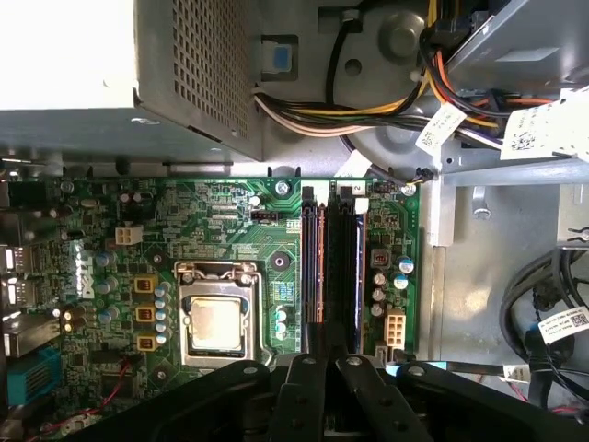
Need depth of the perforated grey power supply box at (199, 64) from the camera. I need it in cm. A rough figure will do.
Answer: About 11 centimeters.
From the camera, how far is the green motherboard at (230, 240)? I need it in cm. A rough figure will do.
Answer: About 22 centimeters.
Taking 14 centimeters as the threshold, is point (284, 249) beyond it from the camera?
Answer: Yes.
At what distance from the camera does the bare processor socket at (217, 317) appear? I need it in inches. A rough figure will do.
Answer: About 9 inches.
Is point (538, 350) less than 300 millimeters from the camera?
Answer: Yes.
